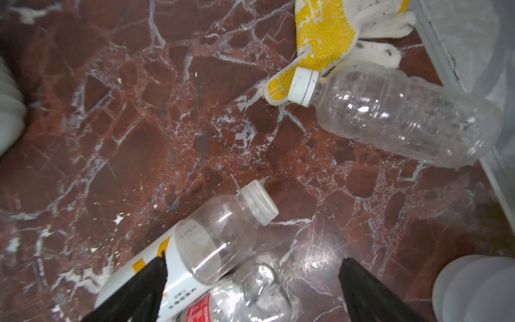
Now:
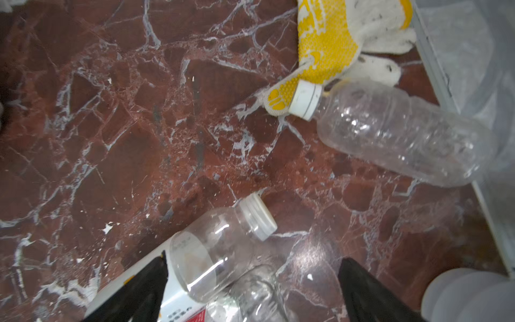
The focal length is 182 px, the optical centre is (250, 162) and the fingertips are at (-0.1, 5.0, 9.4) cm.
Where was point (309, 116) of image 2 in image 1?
[307, 102]
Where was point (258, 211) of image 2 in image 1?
[259, 196]
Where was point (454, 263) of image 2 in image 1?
[467, 249]
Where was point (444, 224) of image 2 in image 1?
[454, 209]
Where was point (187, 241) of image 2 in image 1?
[193, 229]
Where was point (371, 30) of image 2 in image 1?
[368, 15]
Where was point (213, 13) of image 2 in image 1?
[213, 11]
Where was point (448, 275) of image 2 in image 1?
[460, 262]
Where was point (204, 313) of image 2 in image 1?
[208, 297]
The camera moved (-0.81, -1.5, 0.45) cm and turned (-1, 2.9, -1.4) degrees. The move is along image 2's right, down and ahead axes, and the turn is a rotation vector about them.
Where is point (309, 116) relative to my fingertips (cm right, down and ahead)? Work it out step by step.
In image 1: (307, 102)
Lens distortion: small, but non-square pixels can throw off triangulation
Depth by eye ≈ 16.8 cm
Right of the camera ≈ 5.4 cm
Down from the camera ≈ -4.0 cm
From the fingertips = (right, down, depth) − fingertips = (5.4, -4.0, 16.8) − (-0.1, 5.0, 9.4) = (5.5, -9.0, 7.4) cm
If I closed now, would that point be between the fingertips? no
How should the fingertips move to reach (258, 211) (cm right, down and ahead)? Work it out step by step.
In image 1: (259, 196)
Lens distortion: small
Without the rotation = (259, 196) rotated by (1, -2.9, 1.4) degrees = (249, 193)
Parallax in y = 193 − 211 = -18 px
Pixels from centre = 193 − 162 = 31 px
Depth = (focal length × move down − pixels from centre × move ahead) ÷ parallax = (182 × (-1.5) − 31 × 0.45) ÷ (-18) = (-273 − 13.95) ÷ (-18) = -286.95 ÷ (-18) = 15.9 cm
Right of the camera ≈ 0.7 cm
Down from the camera ≈ 4.1 cm
From the fingertips = (right, down, depth) − fingertips = (0.7, 4.1, 15.9) − (-0.1, 5.0, 9.4) = (0.8, -0.9, 6.5) cm
If I closed now, would that point be between the fingertips? no
